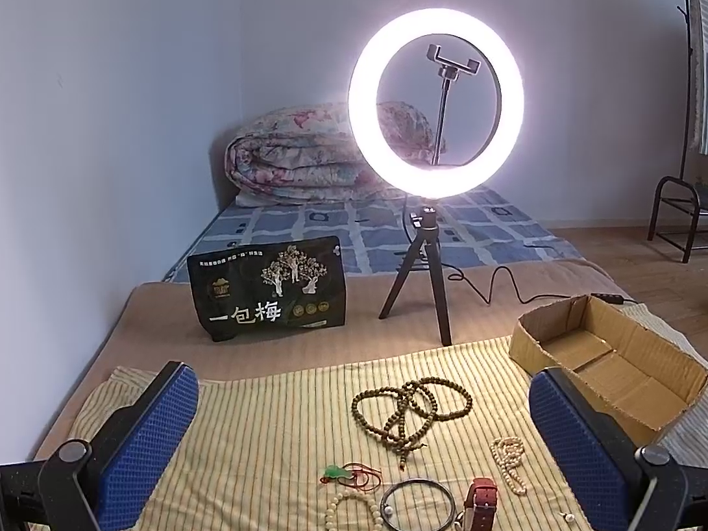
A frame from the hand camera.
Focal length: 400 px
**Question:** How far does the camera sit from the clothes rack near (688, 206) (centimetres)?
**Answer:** Around 155.8 cm.

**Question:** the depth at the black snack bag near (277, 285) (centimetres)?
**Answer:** Around 59.0 cm.

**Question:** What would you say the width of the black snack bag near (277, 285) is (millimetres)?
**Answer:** Around 125 mm.

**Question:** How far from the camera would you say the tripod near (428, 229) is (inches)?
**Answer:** Around 22.5 in.

